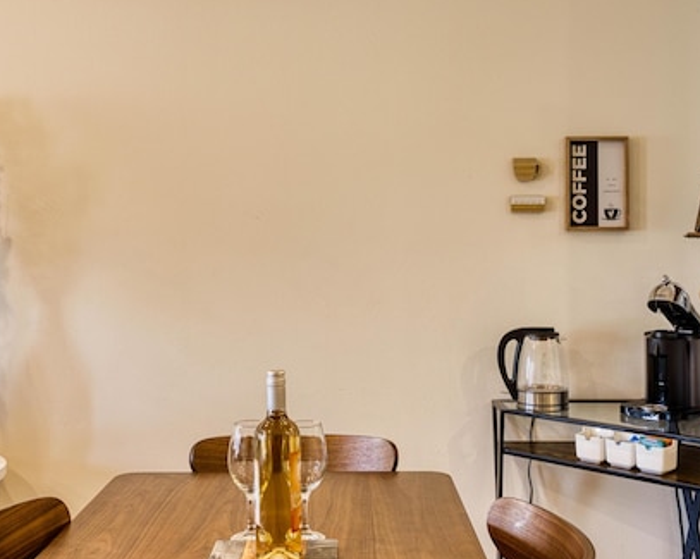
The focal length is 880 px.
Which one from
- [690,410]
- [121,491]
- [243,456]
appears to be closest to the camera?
[243,456]

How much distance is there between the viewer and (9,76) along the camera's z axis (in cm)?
298

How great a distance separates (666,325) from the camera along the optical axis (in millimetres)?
2996

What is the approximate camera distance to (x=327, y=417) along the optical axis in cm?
303

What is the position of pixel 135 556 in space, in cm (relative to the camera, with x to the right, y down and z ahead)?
(-38, 49, 159)

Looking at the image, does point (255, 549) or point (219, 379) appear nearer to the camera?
point (255, 549)

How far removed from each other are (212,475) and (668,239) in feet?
5.73

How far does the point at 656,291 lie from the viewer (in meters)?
2.84

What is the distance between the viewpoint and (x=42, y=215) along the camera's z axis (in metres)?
3.00

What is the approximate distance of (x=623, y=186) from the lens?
2.96m

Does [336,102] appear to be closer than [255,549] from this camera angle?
No

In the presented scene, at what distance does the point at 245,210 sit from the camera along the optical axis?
3.00 meters

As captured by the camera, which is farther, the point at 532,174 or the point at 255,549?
the point at 532,174

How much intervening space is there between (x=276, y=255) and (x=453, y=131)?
0.74m

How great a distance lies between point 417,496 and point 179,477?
22.6 inches

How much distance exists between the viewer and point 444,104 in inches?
117

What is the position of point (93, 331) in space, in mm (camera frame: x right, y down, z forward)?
(-878, 176, 3019)

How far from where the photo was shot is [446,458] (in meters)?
3.03

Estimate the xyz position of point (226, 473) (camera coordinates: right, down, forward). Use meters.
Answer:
(-0.30, 0.48, 2.18)

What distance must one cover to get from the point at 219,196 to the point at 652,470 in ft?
5.28

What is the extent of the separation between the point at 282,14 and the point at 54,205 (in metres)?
1.02

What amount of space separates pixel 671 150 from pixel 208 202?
62.2 inches

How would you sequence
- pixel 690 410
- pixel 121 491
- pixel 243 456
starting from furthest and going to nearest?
pixel 690 410
pixel 121 491
pixel 243 456
